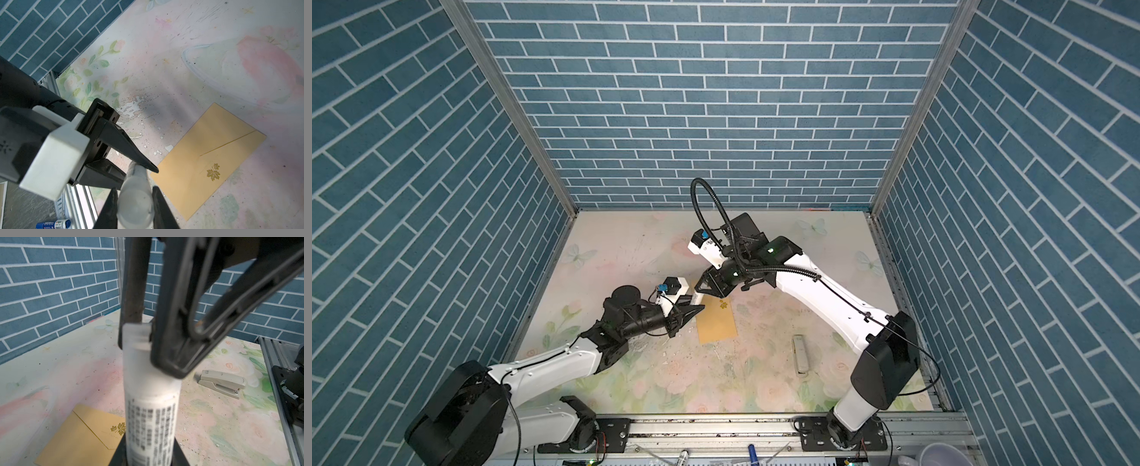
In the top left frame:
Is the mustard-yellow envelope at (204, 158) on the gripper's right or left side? right
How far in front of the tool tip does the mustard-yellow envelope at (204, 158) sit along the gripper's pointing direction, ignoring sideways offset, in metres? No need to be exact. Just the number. 0.15
